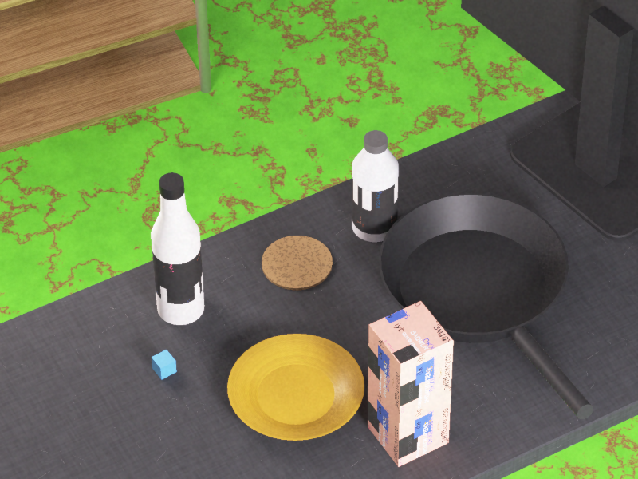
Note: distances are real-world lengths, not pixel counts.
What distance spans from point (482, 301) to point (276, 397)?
0.992 ft

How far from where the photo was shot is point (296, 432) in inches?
121.99

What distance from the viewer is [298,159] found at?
4.44 metres

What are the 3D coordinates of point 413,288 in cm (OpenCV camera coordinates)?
(12.1, 6.3, 326.4)

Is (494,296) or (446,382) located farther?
(494,296)

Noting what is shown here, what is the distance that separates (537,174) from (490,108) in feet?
3.73

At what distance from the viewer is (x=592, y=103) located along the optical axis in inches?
129.71

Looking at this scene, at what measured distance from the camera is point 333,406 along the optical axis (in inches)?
123.36

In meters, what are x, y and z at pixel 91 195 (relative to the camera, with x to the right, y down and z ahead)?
(-0.390, -0.076, 4.384)

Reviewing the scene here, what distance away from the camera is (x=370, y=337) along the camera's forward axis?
298.7 cm

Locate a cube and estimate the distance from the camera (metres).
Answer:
(163, 364), 3.160 metres

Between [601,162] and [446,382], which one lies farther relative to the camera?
[601,162]

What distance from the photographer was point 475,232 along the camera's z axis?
3327 mm

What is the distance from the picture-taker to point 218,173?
4.42m

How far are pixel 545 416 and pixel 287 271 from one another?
396 millimetres

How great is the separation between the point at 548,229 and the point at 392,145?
1199 mm

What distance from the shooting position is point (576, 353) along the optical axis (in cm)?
319.5

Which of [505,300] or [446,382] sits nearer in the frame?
[446,382]
